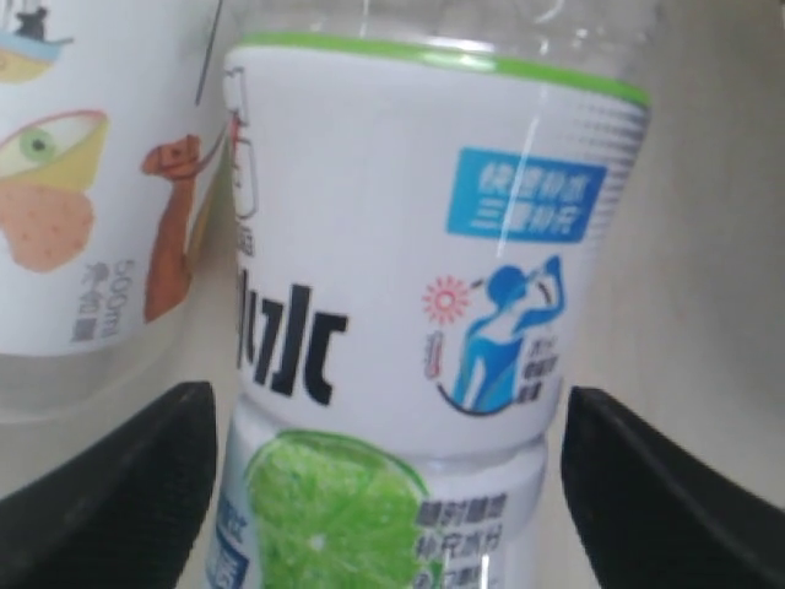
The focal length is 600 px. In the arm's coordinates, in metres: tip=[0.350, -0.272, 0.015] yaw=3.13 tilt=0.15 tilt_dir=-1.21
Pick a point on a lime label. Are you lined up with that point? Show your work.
Lime label: pixel (405, 308)
Spot straight below the gripper: (398, 428)
Gap right in the image ≈ 0.003 m
Gap up in the image ≈ 0.034 m
Image right, in the arm's axes = (cos(yaw), sin(yaw)) = (cos(3.13), sin(3.13)) = (-1.000, 0.012)
Image up, in the arm's axes = (-sin(yaw), cos(yaw)) = (-0.012, -1.000)
Move = gap right × image right + gap up × image up = 0.003 × (-1.000, 0.012) + 0.034 × (-0.012, -1.000) = (-0.003, -0.034) m
Target = tip + move = (0.350, -0.272) + (-0.003, -0.034) = (0.347, -0.306) m
Distance to move = √((-0.003)² + (-0.034)²) = 0.034 m
Lined up (within 0.02 m)? 0.034 ≥ 0.02, so no
